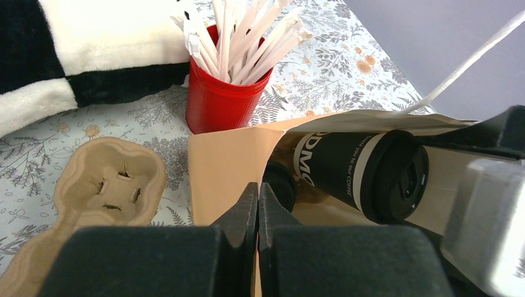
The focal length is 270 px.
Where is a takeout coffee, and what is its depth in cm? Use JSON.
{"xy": [367, 167], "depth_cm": 22.7}
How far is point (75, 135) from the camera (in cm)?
37.8
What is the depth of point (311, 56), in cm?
60.7
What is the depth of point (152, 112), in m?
0.431
